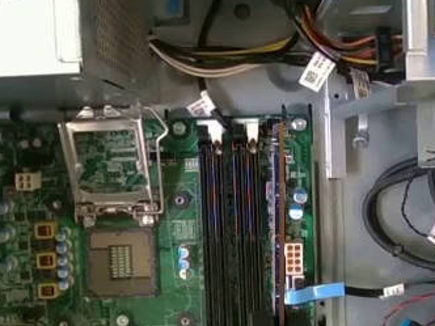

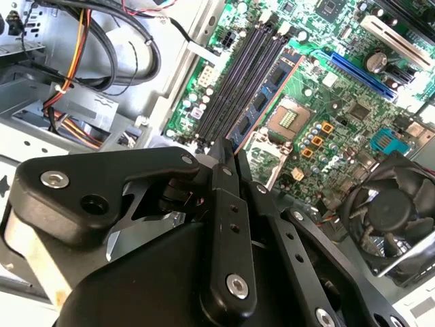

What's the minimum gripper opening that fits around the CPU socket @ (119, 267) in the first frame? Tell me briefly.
The breadth of the CPU socket @ (119, 267) in the first frame is about 42 millimeters.
